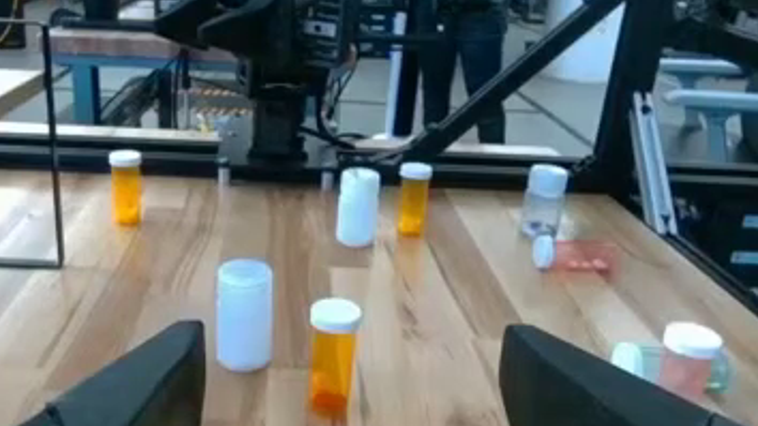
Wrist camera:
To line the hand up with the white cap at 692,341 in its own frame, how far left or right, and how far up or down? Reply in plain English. The gripper should go 18.8 cm right and 11.6 cm down.
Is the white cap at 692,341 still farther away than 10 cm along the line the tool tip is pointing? Yes
